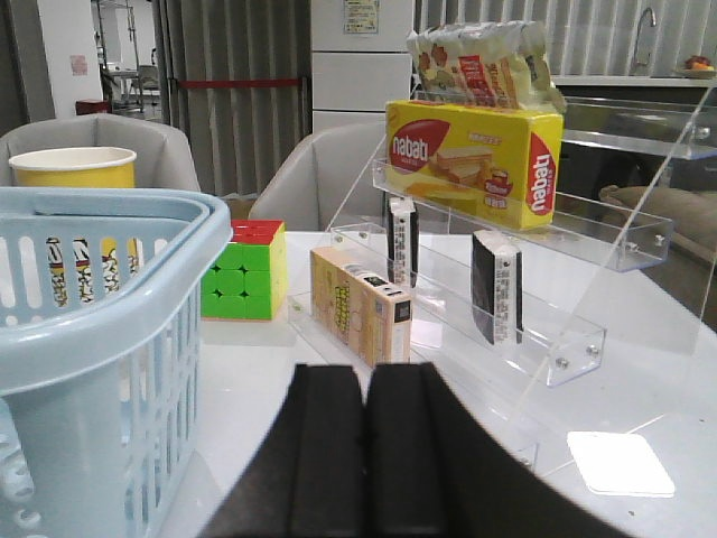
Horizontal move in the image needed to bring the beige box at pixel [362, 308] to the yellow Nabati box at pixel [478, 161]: right.
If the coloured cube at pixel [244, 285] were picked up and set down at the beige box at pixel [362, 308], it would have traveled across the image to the right.
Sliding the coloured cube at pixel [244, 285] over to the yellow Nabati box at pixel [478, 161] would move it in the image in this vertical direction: up.
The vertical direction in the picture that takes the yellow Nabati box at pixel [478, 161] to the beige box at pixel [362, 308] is down.
